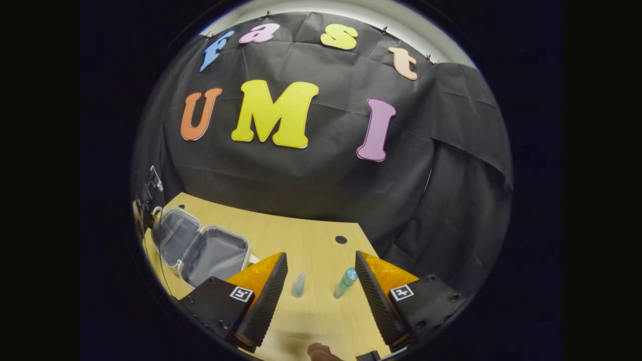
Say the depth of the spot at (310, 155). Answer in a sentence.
The camera is separated from the spot at (310, 155) by 69.5 centimetres.
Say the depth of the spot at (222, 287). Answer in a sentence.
The camera is separated from the spot at (222, 287) by 6.8 centimetres.
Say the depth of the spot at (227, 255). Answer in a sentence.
The camera is separated from the spot at (227, 255) by 42.6 centimetres.
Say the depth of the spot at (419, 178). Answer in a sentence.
The camera is separated from the spot at (419, 178) by 83.8 centimetres.
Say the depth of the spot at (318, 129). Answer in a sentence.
The camera is separated from the spot at (318, 129) by 65.3 centimetres.
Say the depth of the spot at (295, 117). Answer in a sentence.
The camera is separated from the spot at (295, 117) by 62.0 centimetres.
